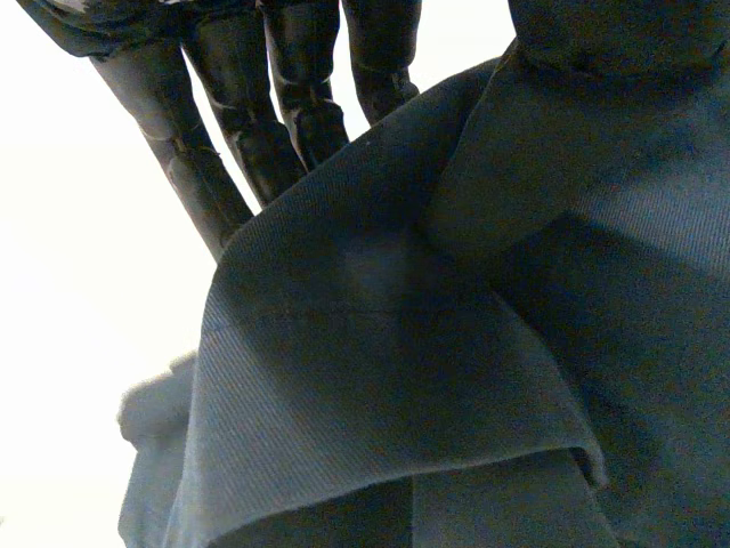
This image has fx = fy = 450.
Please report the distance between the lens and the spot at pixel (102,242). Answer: 60.3 centimetres
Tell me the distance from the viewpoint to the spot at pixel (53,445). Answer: 62.4 centimetres
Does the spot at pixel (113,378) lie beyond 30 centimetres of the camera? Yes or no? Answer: Yes
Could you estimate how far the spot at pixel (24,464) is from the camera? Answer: 61.4 centimetres
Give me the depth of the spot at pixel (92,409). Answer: 63.6 centimetres
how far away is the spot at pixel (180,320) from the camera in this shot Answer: 66.3 centimetres
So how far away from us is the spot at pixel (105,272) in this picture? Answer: 61.0 centimetres
